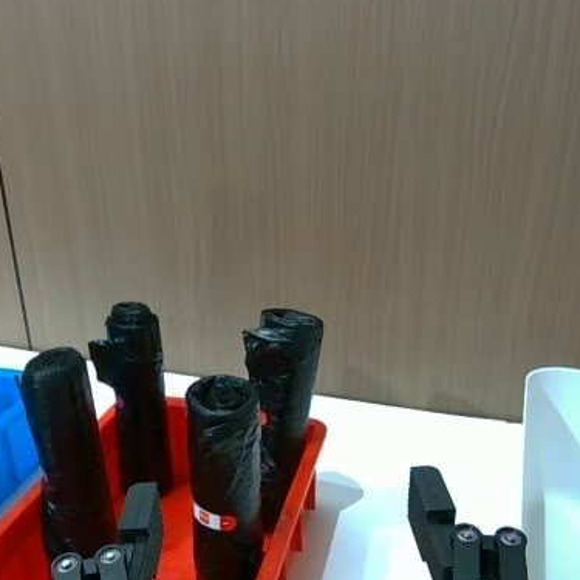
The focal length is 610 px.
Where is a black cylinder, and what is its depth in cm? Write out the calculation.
Location: (223, 406)
Opposite edges: (194, 504), (259, 501)
Span in pixels = sqrt((259 - 194)^2 + (504 - 501)^2) = 65 px
Real span ≈ 3.7 cm
Depth = focal length * real span / span in pixels = 610 * 3.7 / 65 = 34.7 cm
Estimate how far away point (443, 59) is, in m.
0.509
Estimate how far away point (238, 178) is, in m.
0.603
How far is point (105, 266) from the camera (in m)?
0.688
